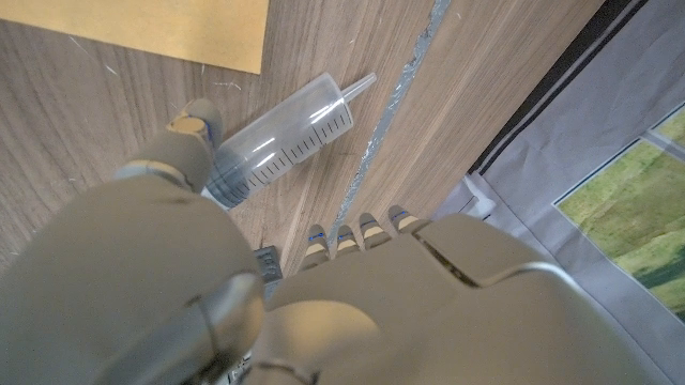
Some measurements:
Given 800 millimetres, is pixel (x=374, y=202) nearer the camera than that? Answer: Yes
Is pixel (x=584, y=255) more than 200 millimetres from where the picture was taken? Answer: Yes
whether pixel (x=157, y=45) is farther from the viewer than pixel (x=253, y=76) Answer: No
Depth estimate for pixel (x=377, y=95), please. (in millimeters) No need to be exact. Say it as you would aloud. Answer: Two hundred fifty-four millimetres
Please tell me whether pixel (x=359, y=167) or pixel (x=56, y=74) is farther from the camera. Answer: Pixel (x=359, y=167)
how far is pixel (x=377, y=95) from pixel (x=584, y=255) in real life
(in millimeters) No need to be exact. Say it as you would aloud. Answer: Three hundred forty-five millimetres
